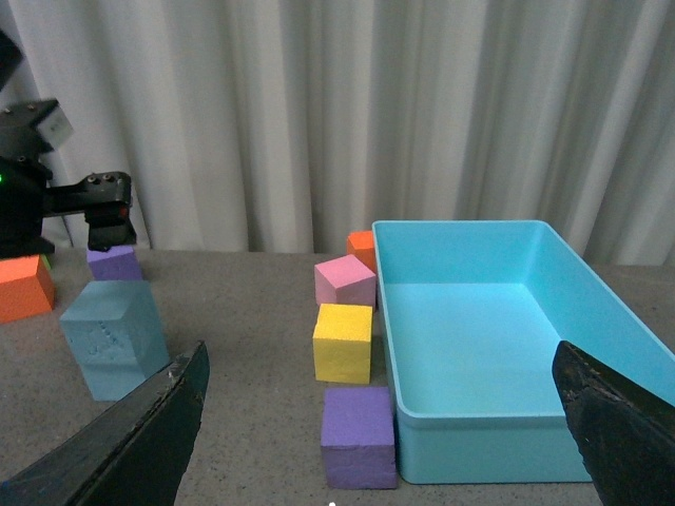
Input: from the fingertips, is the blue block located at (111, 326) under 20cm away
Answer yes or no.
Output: No.
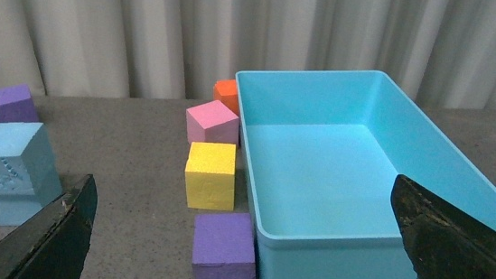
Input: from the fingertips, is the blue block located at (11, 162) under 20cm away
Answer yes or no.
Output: No.
